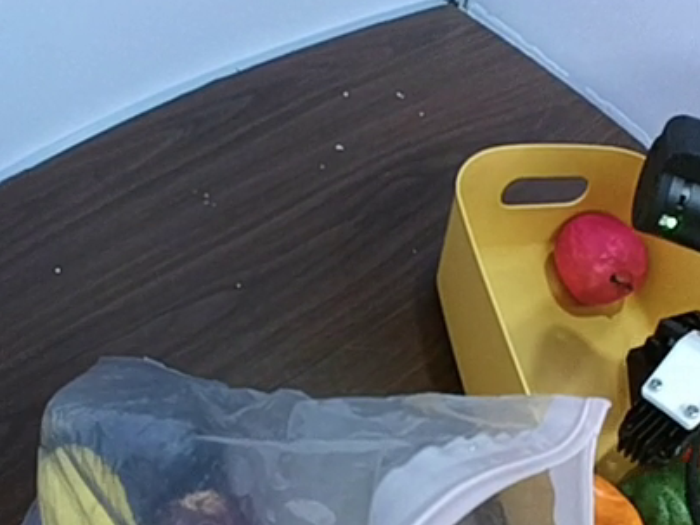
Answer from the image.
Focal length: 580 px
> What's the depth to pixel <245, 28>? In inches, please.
roughly 24.1 in
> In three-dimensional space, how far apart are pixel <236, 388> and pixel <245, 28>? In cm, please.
roughly 41.6 cm
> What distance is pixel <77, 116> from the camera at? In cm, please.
roughly 53.6 cm
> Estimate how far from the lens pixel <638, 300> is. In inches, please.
roughly 18.5 in
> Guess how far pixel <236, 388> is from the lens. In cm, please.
roughly 38.9 cm
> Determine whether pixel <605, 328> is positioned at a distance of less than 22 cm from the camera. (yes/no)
no
